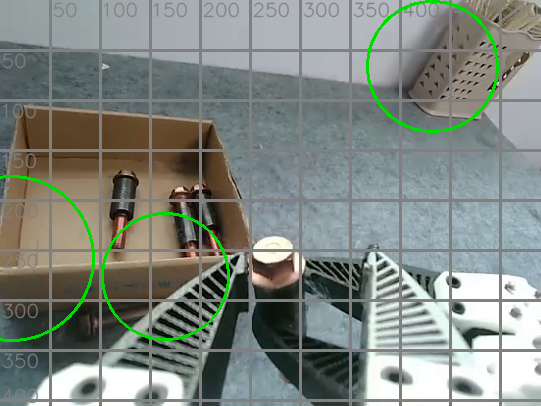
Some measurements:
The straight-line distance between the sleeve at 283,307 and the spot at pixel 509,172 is 24 inches.
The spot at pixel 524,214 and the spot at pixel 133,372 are 23 inches apart.
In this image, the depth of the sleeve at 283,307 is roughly 5 inches.
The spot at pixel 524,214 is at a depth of 21 inches.
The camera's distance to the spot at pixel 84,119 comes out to 12 inches.
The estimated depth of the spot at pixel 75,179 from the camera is 13 inches.
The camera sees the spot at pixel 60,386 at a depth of 3 inches.
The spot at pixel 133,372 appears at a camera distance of 3 inches.
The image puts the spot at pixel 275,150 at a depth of 17 inches.
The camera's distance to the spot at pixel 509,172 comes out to 23 inches.
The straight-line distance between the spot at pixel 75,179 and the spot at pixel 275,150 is 8 inches.
